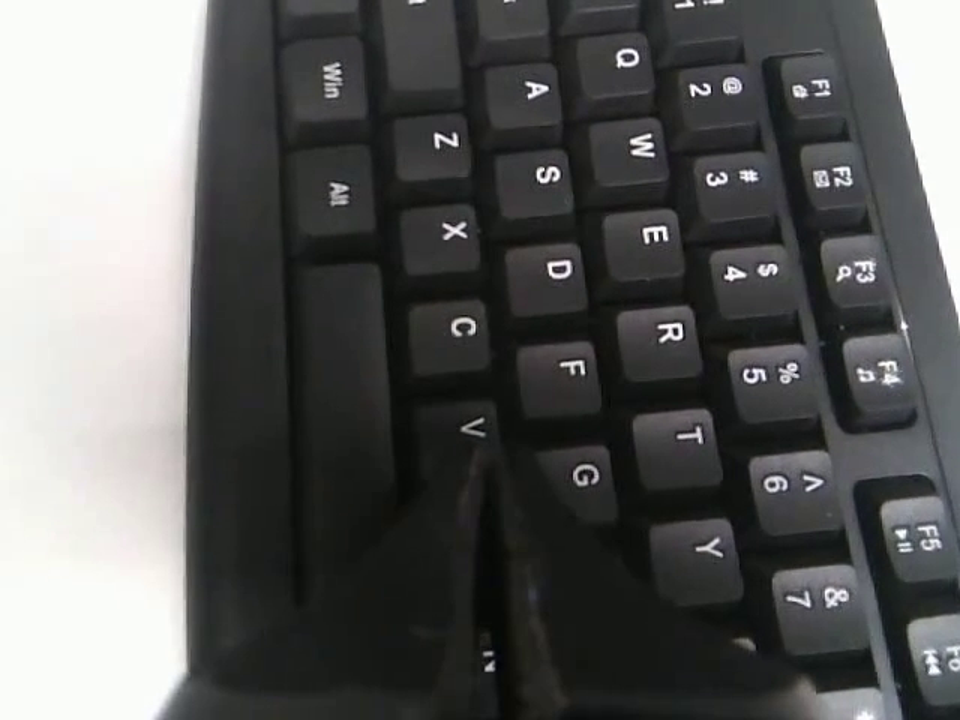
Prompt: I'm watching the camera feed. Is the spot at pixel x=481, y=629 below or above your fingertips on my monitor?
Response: Below.

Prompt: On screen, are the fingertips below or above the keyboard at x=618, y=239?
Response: Below.

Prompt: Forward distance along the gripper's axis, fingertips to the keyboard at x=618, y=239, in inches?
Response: ~1.4 inches.

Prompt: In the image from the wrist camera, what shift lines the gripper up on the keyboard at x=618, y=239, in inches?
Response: Right by 1.0 inches / up by 1.6 inches.

